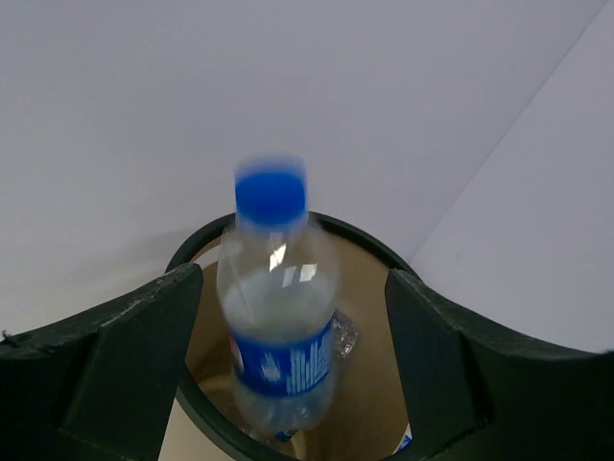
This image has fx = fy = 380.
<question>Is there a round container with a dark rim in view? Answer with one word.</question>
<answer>Yes</answer>
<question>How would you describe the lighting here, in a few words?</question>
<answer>Dim, with a greyish cast</answer>
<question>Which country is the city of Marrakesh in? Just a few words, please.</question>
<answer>Morocco</answer>
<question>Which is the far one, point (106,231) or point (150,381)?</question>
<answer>Point (106,231)</answer>
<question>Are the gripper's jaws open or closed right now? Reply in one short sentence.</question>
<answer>The gripper's jaws are open.</answer>
